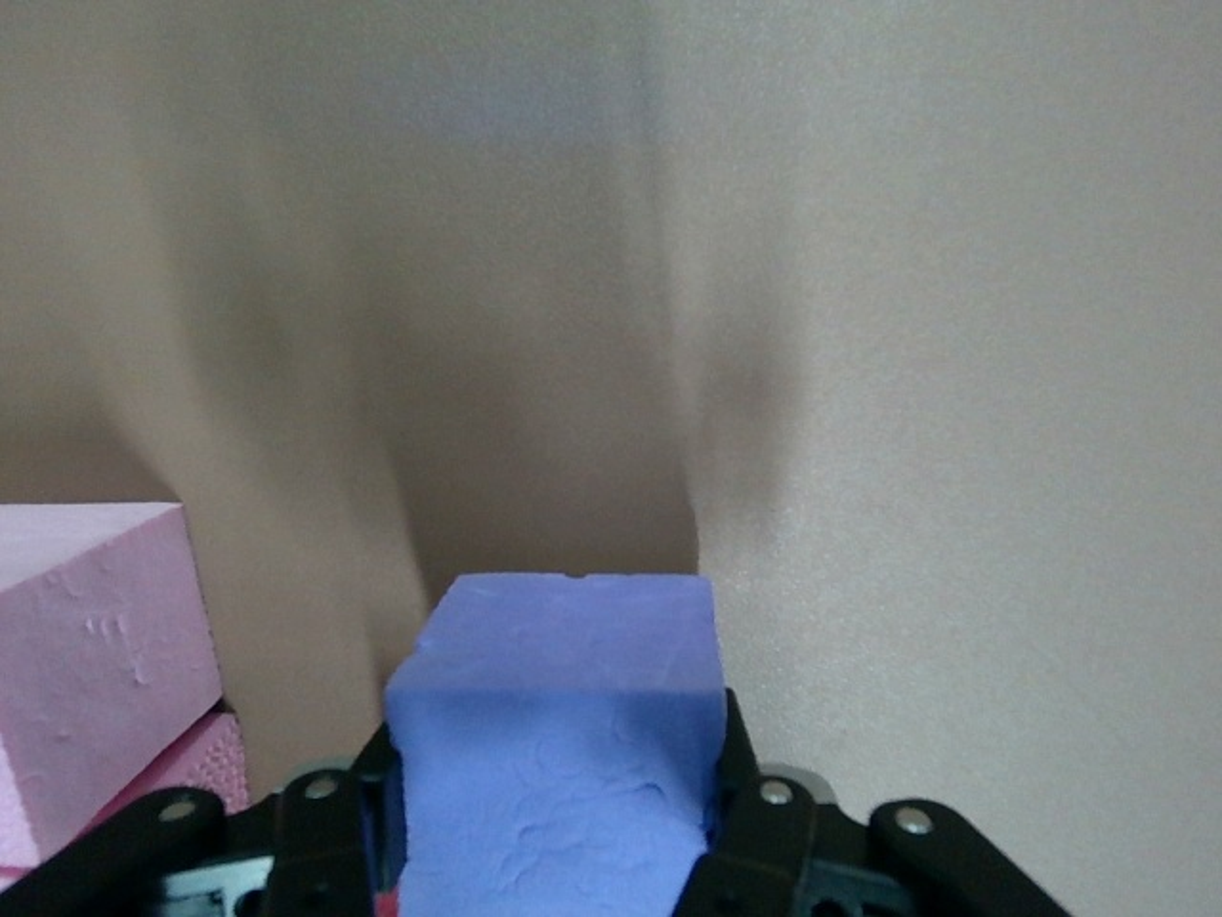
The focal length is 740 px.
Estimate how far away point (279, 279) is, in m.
0.176
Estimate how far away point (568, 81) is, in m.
0.158
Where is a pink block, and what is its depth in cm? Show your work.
Pixel: (107, 660)
Edges: (110, 505), (110, 799)
Size in the image = 799 - 505 = 294 px
Physical size: about 7.2 cm
Distance = focal length * physical size / size in the image = 740 * 7.2 / 294 = 18.1 cm
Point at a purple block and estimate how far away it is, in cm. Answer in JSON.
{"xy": [558, 702], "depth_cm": 12.1}
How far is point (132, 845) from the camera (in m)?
0.098
